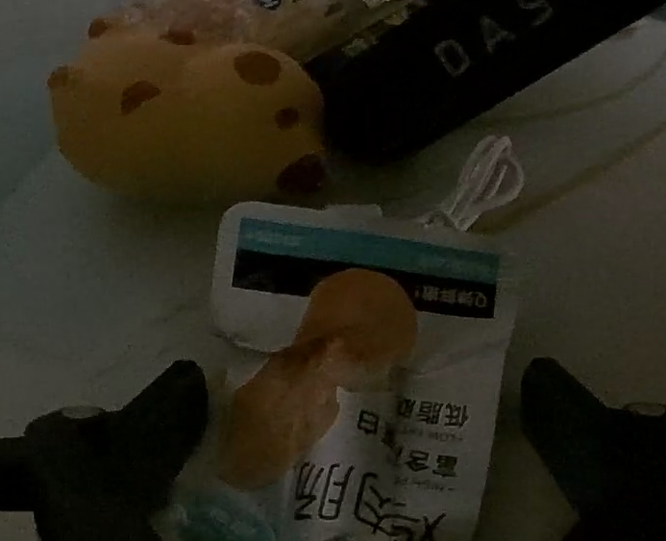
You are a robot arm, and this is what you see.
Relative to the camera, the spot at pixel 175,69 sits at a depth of 0.170 m.
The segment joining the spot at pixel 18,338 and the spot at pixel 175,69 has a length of 0.081 m.
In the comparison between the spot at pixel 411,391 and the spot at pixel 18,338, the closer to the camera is the spot at pixel 411,391.
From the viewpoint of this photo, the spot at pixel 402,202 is 0.202 m away.
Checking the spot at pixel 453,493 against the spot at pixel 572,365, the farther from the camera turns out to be the spot at pixel 572,365.
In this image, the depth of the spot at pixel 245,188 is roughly 0.184 m.
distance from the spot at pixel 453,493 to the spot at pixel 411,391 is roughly 0.023 m
